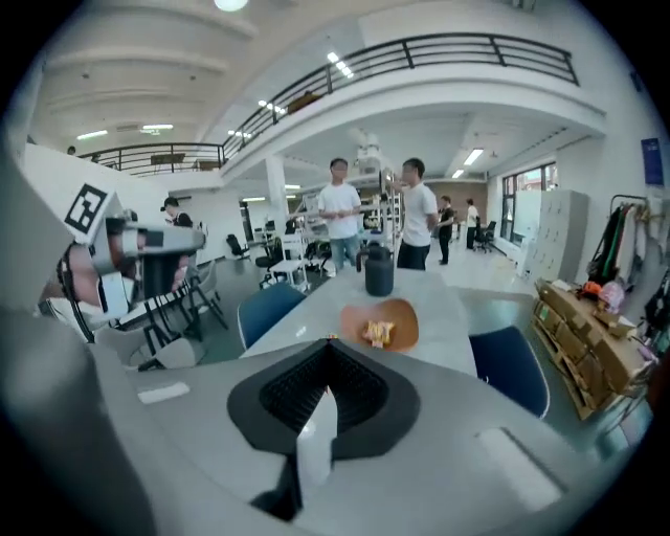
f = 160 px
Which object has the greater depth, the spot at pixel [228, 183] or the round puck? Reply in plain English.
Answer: I don't see a round puck.
What's the distance between the spot at pixel [274, 311] and the brown plate located at [402, 318] in mm? Reply in plain English.
Answer: They're about 540 millimetres apart.
Give a pixel on the black jug, and its distance along the optical axis in mm.
Answer: [379, 270], 676 millimetres
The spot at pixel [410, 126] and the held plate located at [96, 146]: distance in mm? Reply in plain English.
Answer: I can't tell, because I don't see any held plate.
